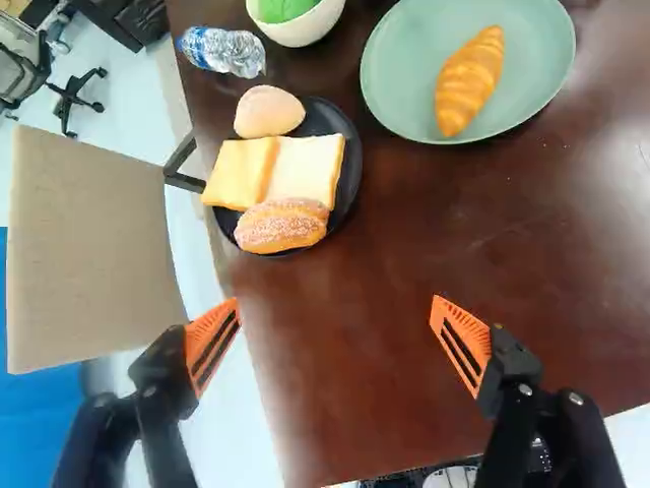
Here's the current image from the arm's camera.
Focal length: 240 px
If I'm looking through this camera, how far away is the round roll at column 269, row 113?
Approx. 35cm.
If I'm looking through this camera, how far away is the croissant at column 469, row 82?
Approx. 27cm.
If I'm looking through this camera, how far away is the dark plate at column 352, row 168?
Approx. 34cm.
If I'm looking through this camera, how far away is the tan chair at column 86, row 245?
Approx. 46cm.
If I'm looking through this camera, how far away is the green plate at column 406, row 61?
Approx. 34cm.
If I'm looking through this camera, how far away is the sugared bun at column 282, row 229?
Approx. 29cm.
